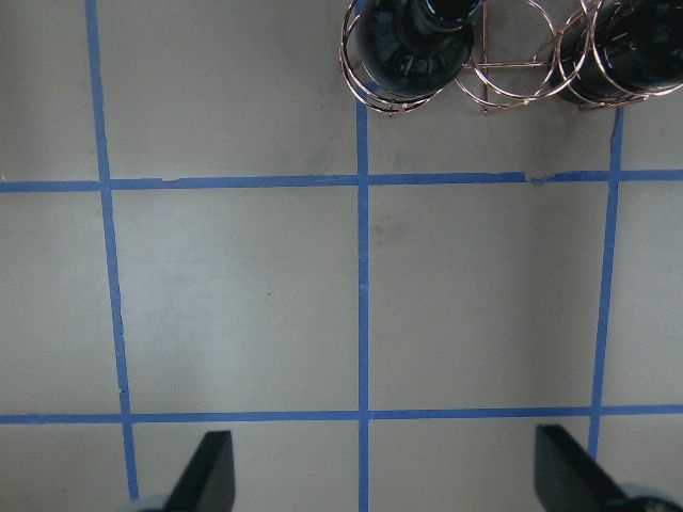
Operator: left/right + up/down from the gripper axis to the bottle at column 416, row 43
Robot: 1.1 inches right and 6.4 inches up to line up with the bottle at column 416, row 43.
Operator: how far forward along the gripper's pointing direction is the bottle at column 416, row 43 relative to the finger tips
Robot: Roughly 4.7 inches.
